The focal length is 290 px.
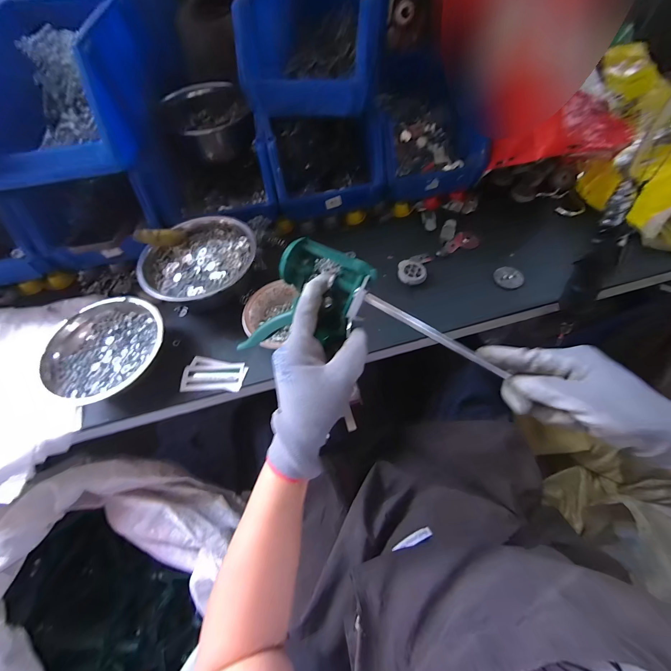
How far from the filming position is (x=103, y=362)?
441 millimetres

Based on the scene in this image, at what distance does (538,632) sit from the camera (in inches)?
7.48

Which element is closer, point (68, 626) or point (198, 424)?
point (68, 626)

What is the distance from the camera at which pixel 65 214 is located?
53.4 centimetres

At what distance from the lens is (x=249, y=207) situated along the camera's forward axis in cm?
51.9

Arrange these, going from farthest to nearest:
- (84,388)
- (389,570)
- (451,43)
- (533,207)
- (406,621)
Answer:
1. (533,207)
2. (451,43)
3. (84,388)
4. (389,570)
5. (406,621)

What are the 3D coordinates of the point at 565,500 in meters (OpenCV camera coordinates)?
(0.572, 0.412, 0.711)

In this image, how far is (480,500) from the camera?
1.332ft

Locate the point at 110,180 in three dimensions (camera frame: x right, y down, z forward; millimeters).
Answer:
(-492, -340, 624)

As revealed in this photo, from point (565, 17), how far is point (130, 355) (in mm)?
972

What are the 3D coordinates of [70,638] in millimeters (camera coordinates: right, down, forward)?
(-459, 526, 495)

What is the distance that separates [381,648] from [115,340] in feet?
1.673

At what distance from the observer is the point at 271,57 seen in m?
0.501

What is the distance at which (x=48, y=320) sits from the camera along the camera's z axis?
1.676ft

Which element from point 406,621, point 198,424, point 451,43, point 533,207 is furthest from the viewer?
point 198,424

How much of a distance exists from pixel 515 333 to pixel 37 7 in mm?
1097

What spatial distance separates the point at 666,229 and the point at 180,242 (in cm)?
91.6

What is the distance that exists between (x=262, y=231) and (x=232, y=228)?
0.177 ft

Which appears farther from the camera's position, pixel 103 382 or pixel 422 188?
pixel 422 188

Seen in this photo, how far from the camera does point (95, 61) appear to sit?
403 millimetres

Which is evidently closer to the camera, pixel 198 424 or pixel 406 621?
pixel 406 621

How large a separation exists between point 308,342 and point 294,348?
0.013 metres

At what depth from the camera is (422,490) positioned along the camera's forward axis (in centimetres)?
45.4
